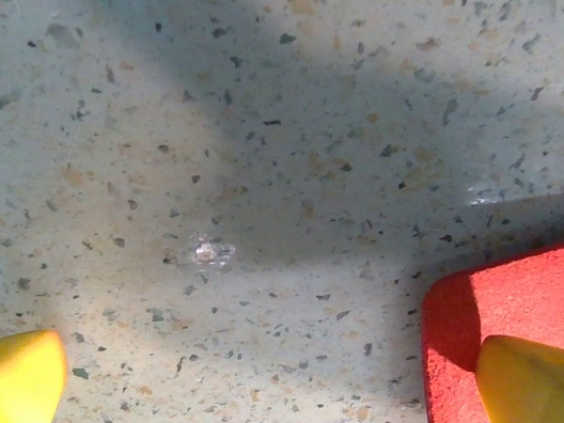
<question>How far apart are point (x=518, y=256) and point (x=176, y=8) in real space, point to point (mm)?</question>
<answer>Roughly 89 mm.</answer>
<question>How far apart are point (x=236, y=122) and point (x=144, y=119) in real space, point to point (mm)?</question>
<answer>Roughly 17 mm.</answer>
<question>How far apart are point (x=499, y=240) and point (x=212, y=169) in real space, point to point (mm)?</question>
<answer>Roughly 67 mm.</answer>
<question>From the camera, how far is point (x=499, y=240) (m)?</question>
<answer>Around 0.097 m.</answer>
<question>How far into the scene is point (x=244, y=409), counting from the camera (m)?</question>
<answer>Roughly 0.115 m from the viewpoint.</answer>
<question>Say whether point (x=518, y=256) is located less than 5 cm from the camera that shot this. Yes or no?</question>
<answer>No.</answer>
